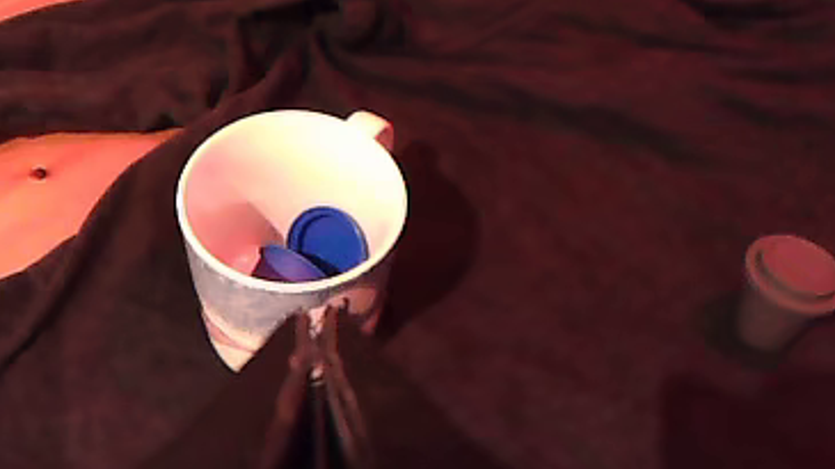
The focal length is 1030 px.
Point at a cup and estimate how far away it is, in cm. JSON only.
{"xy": [273, 165], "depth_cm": 41.1}
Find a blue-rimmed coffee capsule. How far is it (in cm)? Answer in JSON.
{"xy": [323, 234], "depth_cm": 42.0}
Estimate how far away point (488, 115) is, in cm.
49.9
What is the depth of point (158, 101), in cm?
49.0
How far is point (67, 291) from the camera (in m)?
0.426
